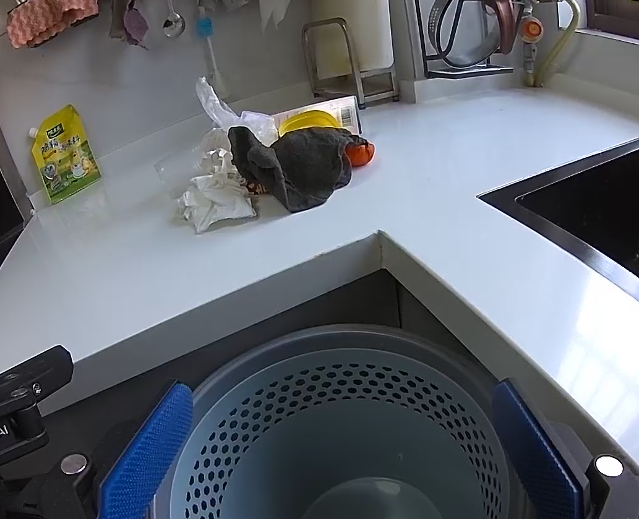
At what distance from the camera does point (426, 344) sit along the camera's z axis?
0.27 m

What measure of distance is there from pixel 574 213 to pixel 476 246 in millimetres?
183

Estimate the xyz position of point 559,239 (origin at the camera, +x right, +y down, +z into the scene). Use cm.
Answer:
(17.6, -1.8, 24.0)

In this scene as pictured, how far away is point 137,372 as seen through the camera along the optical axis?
266 millimetres

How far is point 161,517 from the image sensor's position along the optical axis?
203mm

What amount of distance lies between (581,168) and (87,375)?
50.3cm

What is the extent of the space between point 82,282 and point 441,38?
1.969 ft

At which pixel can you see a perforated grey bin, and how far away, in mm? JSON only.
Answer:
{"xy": [341, 459], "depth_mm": 401}

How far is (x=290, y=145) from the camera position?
36.2 centimetres

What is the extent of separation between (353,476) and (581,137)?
1.773ft

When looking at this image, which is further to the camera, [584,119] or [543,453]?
[584,119]

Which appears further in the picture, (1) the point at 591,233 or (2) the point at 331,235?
(1) the point at 591,233

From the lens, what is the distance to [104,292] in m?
0.31

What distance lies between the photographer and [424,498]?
37.9 cm

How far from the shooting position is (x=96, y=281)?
1.083 feet

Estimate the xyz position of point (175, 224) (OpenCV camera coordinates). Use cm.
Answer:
(-15.4, -3.8, 38.5)

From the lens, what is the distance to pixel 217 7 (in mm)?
625

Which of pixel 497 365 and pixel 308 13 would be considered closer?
pixel 497 365
